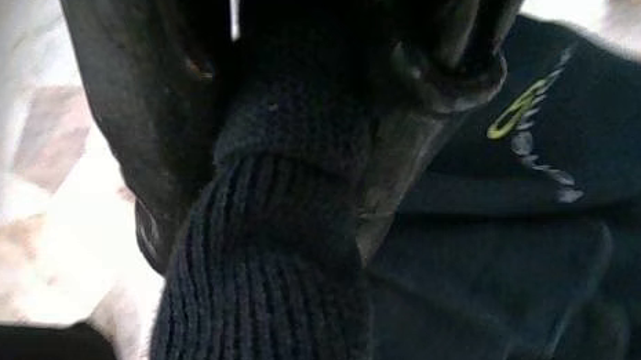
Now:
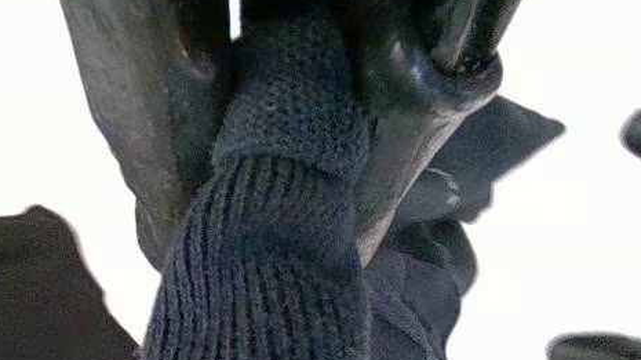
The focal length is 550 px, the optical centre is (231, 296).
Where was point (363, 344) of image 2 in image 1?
on the gripper
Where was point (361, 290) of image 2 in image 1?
on the gripper
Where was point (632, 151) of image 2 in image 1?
out of view
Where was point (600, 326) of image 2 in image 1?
out of view
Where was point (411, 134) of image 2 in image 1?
on the gripper
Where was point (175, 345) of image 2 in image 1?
on the gripper
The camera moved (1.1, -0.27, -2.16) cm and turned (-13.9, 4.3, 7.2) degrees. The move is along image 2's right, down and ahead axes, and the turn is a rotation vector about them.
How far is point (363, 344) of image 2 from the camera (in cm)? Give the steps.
In image 1: it moves with the camera, so can't triangulate
Estimated depth: about 5.9 cm
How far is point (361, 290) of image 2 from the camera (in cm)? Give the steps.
In image 1: it moves with the camera, so can't triangulate
Estimated depth: about 6.0 cm
